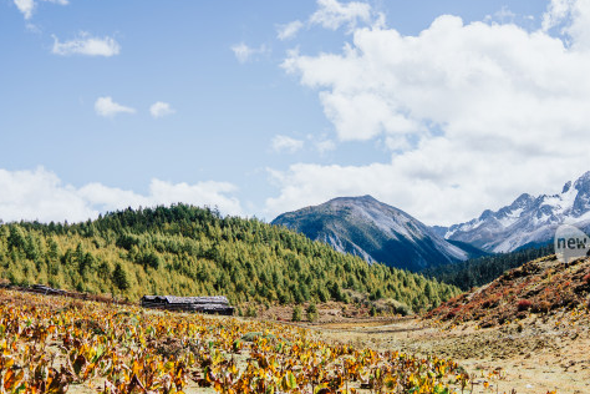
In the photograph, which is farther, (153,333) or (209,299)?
(209,299)

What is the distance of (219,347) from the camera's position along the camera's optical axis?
15181mm

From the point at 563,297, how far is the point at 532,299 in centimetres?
321

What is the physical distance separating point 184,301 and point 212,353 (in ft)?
158

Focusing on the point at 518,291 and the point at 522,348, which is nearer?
the point at 522,348

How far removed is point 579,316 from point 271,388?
25588 millimetres

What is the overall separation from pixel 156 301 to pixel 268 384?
54.0 m

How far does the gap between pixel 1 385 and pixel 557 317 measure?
30.9 metres

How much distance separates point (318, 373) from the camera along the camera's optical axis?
10.7 metres

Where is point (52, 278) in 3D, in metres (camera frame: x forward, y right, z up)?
(79.52, -38.60, -13.50)

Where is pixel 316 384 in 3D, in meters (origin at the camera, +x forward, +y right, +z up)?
(9.35, 0.45, -3.80)

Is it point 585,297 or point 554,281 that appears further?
point 554,281

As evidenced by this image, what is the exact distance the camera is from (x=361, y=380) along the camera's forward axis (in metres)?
11.3

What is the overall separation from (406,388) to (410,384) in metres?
0.36

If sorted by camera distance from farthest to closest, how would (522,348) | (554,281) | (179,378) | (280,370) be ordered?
(554,281) → (522,348) → (280,370) → (179,378)

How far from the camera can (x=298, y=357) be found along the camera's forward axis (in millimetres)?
13564

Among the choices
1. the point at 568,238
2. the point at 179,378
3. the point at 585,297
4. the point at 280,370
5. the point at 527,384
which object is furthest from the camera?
the point at 568,238

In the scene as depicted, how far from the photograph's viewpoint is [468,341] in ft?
95.9

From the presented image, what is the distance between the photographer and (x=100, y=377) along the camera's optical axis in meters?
9.49

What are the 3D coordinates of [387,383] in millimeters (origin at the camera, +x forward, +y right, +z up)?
(9019, 1835, -3680)

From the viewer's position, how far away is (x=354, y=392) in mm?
8232

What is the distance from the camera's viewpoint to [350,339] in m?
32.3

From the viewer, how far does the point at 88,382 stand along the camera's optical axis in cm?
895
